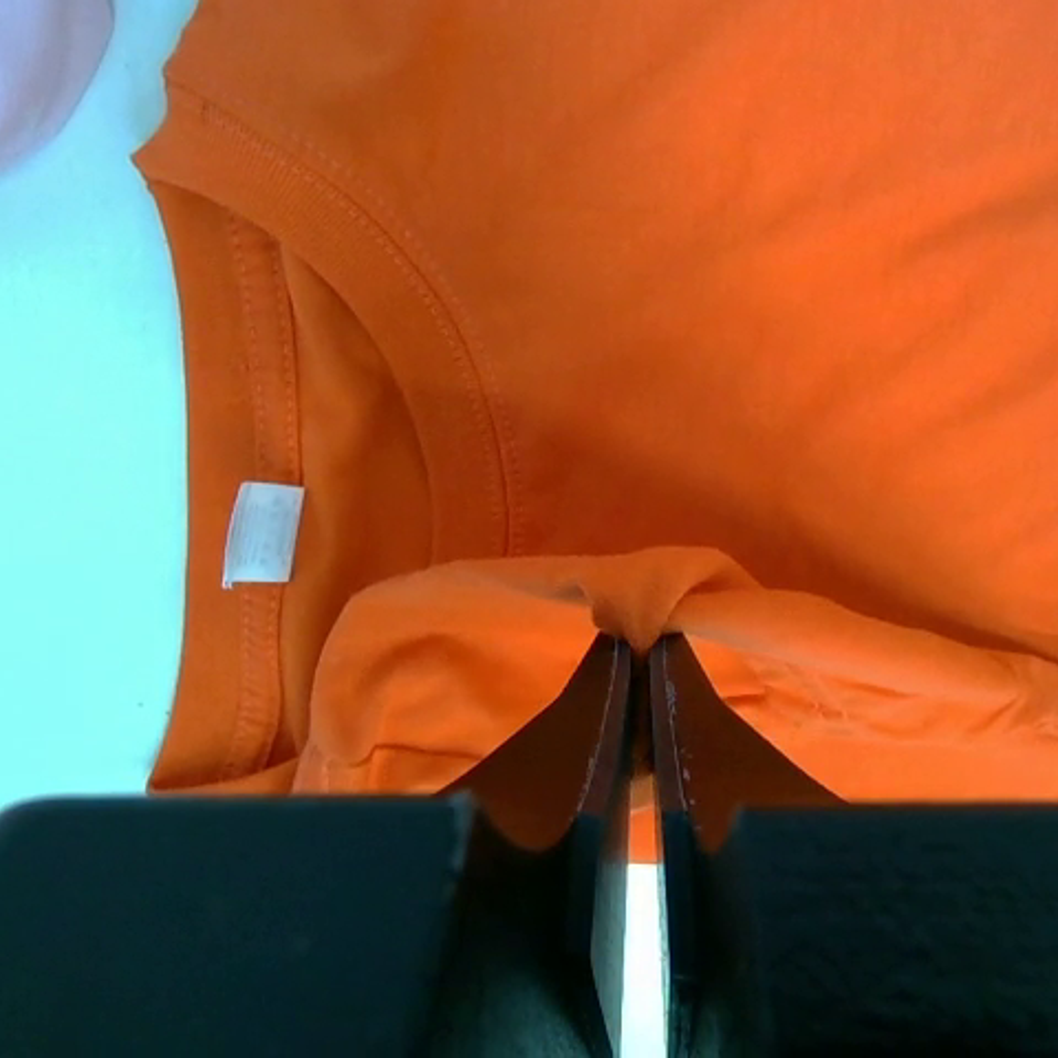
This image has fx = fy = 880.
To put the white label @ column 263, row 527 at the image centre by turning the camera, should the camera turn right or left?
(a) left (b) right
-> (a)
Suppose the cloth @ column 884, row 351 gets nudged to the right in the picture; would it end up more centred?
(a) no (b) yes
-> (a)
